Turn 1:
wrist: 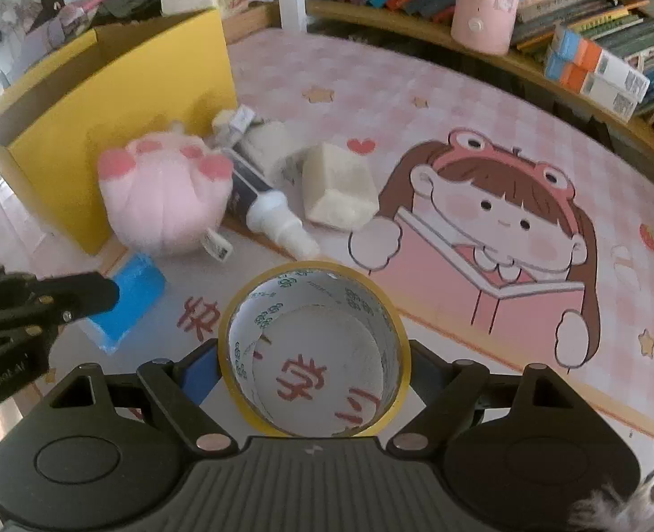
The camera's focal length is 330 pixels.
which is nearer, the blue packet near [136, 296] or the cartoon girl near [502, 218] the blue packet
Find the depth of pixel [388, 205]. 9.7 inches
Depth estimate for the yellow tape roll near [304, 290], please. 6.2 inches
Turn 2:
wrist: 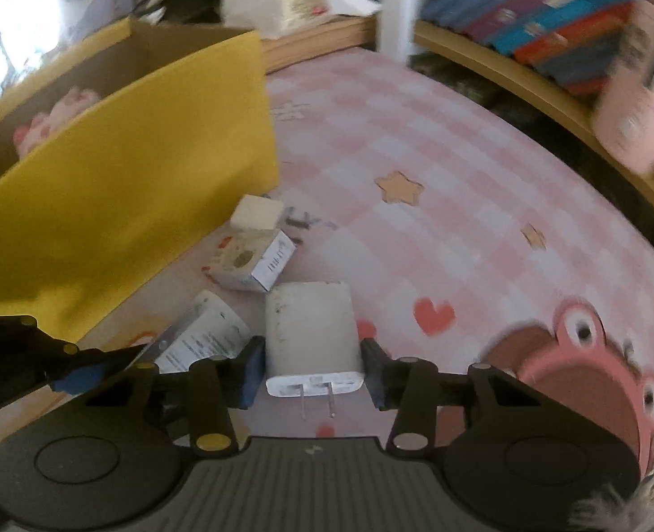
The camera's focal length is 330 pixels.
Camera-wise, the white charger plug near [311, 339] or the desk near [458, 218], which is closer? the white charger plug
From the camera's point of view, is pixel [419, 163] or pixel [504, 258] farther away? pixel [419, 163]
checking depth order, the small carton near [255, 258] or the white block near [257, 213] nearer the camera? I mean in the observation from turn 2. the small carton
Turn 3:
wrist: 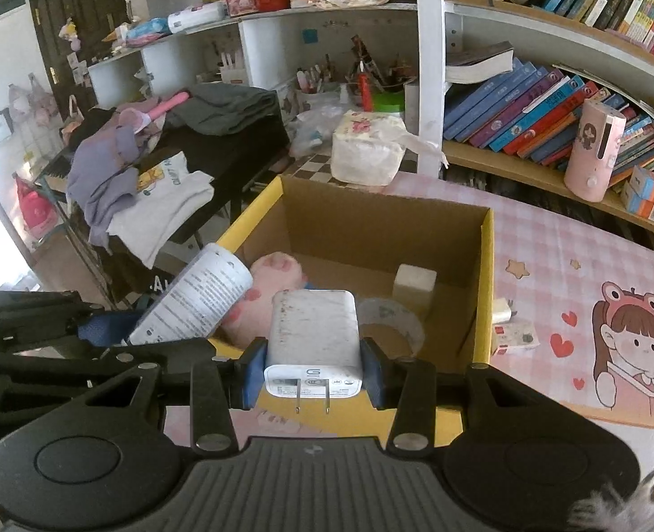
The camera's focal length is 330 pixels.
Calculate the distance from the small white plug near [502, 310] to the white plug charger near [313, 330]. 10.7 inches
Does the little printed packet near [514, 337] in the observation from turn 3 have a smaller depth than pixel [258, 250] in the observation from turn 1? no
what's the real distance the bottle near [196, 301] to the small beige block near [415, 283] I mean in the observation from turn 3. 9.1 inches
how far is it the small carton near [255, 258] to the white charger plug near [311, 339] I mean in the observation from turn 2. 2.2 inches
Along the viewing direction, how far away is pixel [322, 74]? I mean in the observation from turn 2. 13.6 inches
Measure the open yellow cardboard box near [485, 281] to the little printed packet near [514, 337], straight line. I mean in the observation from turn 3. 4.7 inches
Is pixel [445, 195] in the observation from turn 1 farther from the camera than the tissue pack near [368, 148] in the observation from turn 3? no
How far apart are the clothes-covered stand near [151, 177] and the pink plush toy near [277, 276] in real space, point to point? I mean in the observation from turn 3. 17.2 inches
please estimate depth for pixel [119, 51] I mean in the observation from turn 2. 9.9 inches
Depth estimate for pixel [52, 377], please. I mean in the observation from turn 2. 3.9 inches
